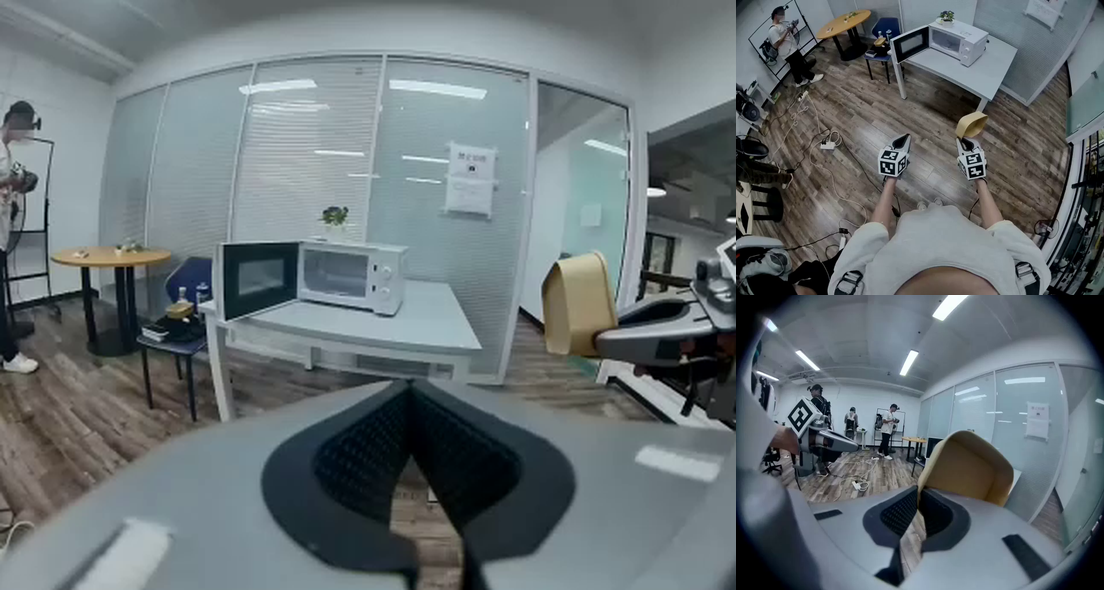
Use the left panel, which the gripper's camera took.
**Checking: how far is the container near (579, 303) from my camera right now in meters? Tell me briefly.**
Somewhere near 0.19 m.

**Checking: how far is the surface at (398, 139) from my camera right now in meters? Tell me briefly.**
Somewhere near 1.56 m.

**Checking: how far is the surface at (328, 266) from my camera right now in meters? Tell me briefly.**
Somewhere near 1.08 m.

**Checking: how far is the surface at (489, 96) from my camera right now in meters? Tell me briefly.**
Somewhere near 1.36 m.

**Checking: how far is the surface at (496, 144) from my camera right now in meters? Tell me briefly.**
Somewhere near 1.44 m.

